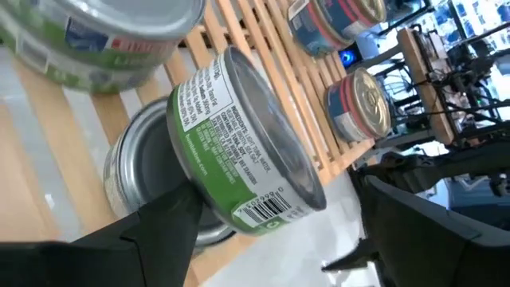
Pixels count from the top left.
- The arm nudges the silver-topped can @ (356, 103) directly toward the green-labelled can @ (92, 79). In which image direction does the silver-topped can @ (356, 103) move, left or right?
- left
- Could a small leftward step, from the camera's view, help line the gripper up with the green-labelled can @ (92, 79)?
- yes
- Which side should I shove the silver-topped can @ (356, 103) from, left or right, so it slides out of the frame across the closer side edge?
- left
